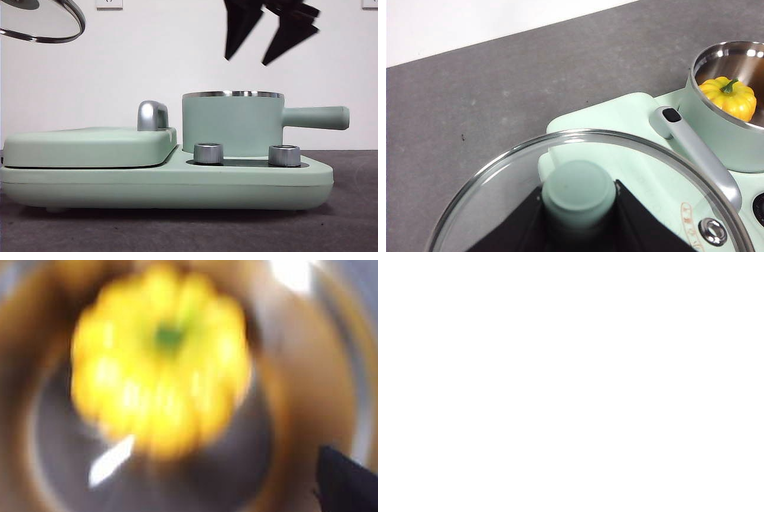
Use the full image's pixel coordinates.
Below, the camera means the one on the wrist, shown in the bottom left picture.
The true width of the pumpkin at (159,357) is 78 millimeters.
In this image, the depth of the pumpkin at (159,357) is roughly 220 millimeters.
